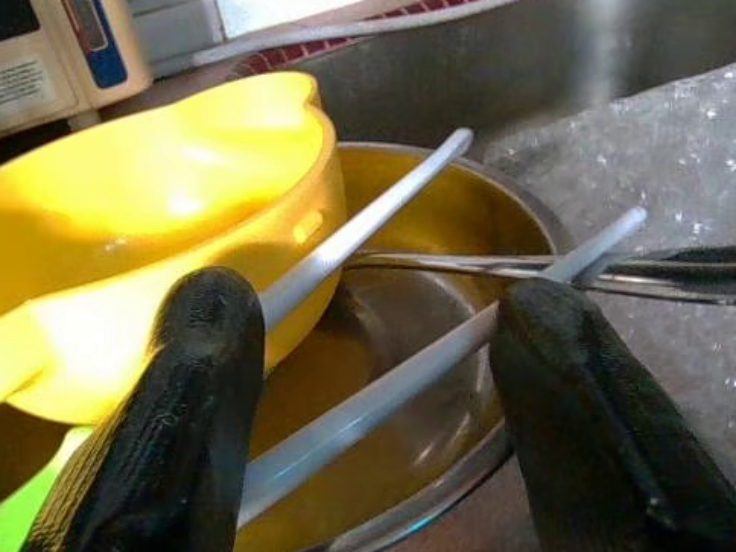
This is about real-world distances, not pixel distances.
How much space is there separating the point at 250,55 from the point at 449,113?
0.176 meters

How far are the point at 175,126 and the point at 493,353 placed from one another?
0.450 feet

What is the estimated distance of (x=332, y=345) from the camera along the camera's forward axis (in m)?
0.174

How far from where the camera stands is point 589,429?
0.225 feet

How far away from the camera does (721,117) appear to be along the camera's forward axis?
17.2 centimetres

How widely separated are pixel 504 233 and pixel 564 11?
449 mm

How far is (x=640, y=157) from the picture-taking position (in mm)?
161

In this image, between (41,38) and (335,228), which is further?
(41,38)

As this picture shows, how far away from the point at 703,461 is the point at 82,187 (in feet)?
0.598

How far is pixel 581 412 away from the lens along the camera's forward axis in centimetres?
7.0

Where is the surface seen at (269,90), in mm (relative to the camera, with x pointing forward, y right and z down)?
(196, -31, -59)

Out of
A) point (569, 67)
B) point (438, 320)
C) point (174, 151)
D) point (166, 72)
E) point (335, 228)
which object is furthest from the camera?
point (569, 67)

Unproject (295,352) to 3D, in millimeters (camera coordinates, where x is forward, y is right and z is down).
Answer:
(175, -21, 22)

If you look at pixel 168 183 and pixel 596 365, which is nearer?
pixel 596 365

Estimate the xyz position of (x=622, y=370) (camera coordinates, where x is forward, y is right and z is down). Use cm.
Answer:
(7.4, 3.0, 1.1)

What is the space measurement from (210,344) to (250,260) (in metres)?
0.040

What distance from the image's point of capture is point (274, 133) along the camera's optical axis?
19.3 centimetres

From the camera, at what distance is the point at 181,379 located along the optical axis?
72 mm

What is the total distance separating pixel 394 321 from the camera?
176mm

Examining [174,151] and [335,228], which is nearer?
[335,228]

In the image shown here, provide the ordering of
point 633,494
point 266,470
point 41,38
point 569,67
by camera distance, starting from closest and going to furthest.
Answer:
point 633,494 < point 266,470 < point 41,38 < point 569,67

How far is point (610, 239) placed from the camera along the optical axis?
5.33 inches

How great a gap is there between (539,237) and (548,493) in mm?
81
